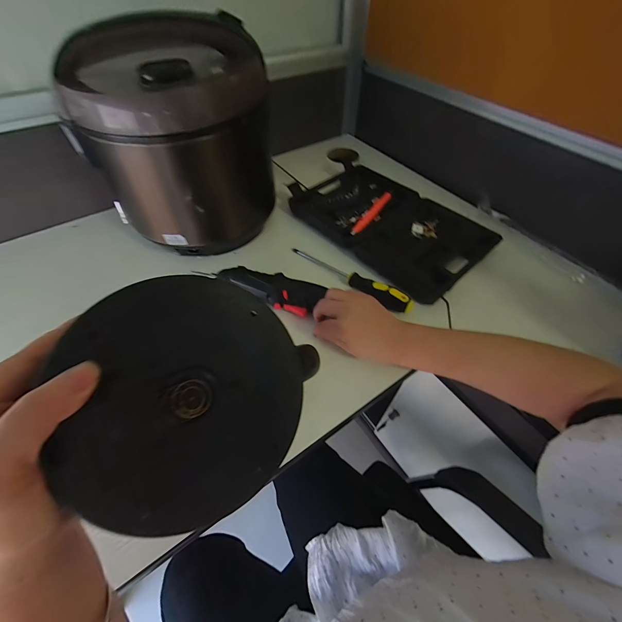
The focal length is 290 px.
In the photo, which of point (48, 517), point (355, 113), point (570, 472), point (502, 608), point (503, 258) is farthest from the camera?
point (355, 113)

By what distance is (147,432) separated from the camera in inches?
6.76

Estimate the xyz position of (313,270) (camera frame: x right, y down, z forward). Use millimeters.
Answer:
(4, -68, 491)

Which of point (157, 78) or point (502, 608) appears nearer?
point (502, 608)

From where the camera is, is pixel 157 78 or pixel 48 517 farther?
pixel 157 78

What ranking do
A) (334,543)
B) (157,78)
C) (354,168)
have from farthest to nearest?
1. (354,168)
2. (334,543)
3. (157,78)

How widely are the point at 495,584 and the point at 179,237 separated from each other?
0.524 m

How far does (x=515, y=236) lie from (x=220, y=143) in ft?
1.688

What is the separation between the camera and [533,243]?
1.706 feet

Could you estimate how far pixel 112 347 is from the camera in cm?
16.7

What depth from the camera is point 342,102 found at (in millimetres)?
761

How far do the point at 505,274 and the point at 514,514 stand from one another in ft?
1.158

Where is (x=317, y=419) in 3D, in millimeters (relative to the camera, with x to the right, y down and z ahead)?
(10, 152, 411)

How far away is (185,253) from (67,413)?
400 millimetres

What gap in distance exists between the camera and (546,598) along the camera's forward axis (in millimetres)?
200

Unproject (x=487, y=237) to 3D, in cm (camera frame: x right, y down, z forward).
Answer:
(30.3, -12.7, 50.5)

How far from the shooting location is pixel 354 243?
19.76 inches

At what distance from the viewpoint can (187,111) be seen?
0.379 m

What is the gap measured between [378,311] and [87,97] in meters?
0.425

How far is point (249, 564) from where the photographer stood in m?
0.553

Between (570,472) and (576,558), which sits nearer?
(576,558)

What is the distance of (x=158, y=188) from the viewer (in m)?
0.425

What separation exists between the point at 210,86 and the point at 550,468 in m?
0.565
